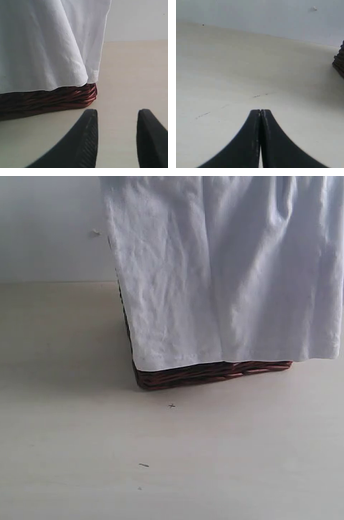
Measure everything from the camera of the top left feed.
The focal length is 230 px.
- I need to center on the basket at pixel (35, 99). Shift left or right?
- Left.
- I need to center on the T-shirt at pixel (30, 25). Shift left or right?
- Left.
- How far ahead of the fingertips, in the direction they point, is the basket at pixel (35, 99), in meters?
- Roughly 0.262m.
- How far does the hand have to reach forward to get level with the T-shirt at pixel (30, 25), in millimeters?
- Roughly 177mm.
